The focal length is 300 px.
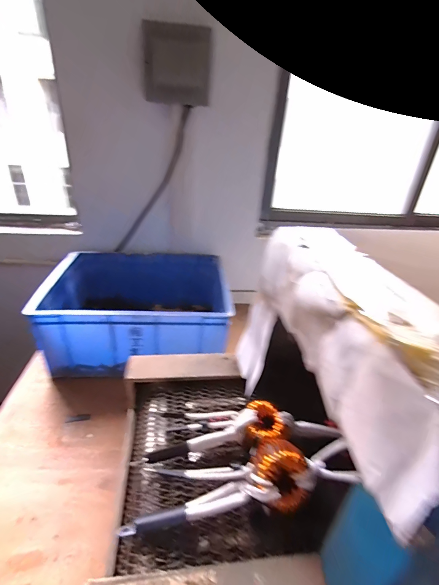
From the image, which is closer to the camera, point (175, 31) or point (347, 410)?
point (347, 410)

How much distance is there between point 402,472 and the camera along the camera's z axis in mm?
216

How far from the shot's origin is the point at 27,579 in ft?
1.67

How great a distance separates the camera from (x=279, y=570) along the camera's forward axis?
371 millimetres

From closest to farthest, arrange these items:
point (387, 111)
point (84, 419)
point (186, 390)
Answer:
1. point (186, 390)
2. point (84, 419)
3. point (387, 111)

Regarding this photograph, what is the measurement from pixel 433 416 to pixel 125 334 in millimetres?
750

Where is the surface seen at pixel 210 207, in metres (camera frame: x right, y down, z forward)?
(-0.034, -0.326, 1.171)

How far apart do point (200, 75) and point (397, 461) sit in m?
1.03

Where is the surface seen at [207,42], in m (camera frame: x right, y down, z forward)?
(-0.033, -0.700, 0.850)

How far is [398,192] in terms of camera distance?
1.24 m

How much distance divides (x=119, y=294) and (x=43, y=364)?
32.8cm

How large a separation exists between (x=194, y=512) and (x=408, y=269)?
0.44m

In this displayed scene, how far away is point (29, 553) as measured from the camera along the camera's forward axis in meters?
0.54

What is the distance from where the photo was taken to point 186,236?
3.972ft

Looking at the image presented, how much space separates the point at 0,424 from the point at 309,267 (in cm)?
80.8

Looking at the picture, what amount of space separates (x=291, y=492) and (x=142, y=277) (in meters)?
0.86

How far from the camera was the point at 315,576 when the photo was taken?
1.200 feet

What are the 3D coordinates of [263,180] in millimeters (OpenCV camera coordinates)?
(168, -425, 1155)

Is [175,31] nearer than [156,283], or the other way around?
[175,31]

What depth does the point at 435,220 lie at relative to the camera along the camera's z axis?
1.31m

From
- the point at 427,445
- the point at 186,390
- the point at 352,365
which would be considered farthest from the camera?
the point at 186,390

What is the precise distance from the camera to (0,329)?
1510 millimetres

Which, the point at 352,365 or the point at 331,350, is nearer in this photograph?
the point at 352,365
